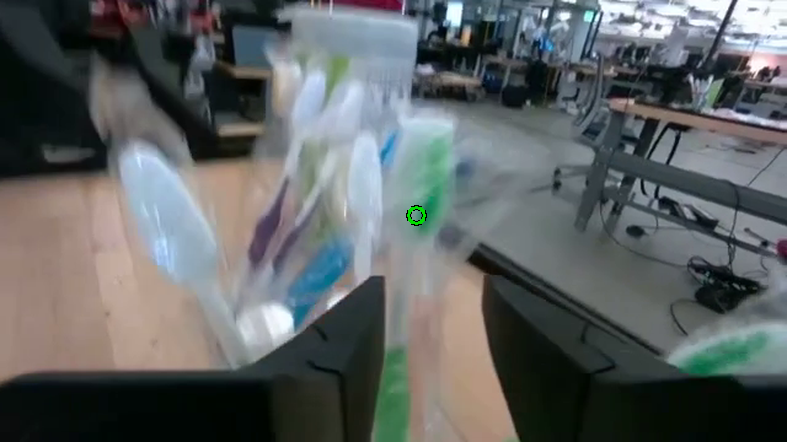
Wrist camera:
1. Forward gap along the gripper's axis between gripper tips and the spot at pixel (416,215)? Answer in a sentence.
To be level with the spot at pixel (416,215), the gripper must still advance 1.7 in.
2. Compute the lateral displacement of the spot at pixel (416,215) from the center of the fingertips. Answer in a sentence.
The lateral offset of the spot at pixel (416,215) from the gripper fingertips is 0.1 in to the left.
